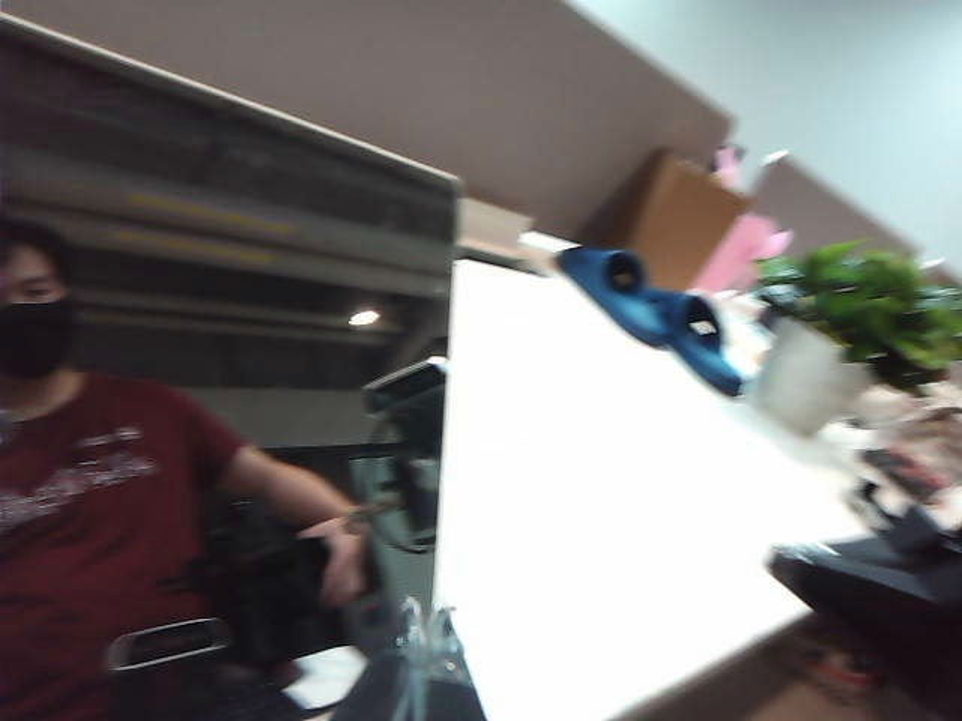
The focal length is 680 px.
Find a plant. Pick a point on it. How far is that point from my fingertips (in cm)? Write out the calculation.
Where the fingertips would meet: at (427, 635), depth ≈ 9.5 cm
Plant: at (865, 308), depth ≈ 84.7 cm
Ahead = object depth - fingertip depth = 84.7 - 9.5 = 75.2 cm
Right of the fingertips ≈ 46.8 cm
Down from the fingertips ≈ -10.4 cm
Straight-line distance = √(ahead² + right² + down²) = √(75.2² + 46.8² + (-10.4)²) = 89.2 cm
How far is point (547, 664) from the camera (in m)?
0.36
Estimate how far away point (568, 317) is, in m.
0.92
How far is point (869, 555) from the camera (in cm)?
29.7
